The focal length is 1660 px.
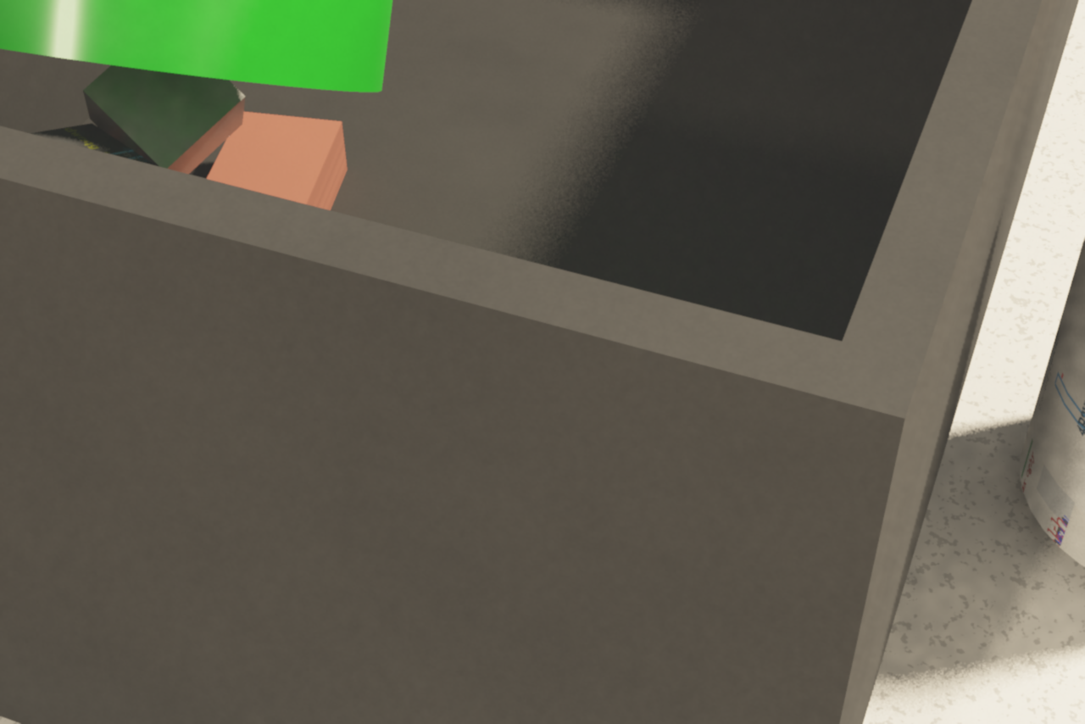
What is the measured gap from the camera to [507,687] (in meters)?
0.29

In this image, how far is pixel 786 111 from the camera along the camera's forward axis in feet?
1.77

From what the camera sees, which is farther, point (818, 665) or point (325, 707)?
point (325, 707)

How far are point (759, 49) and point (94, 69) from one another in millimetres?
221

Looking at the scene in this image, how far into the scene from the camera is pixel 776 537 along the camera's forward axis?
238mm

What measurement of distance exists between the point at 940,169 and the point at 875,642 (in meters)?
0.11

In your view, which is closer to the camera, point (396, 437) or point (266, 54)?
point (396, 437)

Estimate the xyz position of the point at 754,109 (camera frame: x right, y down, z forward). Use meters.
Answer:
(0.069, -0.082, 0.541)

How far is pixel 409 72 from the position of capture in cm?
55.7

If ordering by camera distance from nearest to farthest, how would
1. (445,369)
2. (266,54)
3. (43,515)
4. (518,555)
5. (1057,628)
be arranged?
(445,369)
(518,555)
(43,515)
(266,54)
(1057,628)

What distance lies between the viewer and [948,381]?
33.2 cm

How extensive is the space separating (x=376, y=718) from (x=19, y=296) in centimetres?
10.6

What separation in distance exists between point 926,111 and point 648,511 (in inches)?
13.04

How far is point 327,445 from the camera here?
0.866ft

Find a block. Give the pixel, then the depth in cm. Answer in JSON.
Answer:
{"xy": [165, 114], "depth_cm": 45.2}

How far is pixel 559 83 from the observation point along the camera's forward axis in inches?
21.74

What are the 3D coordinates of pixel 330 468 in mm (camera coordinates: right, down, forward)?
(-34, 17, 268)

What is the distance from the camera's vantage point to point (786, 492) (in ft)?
0.76
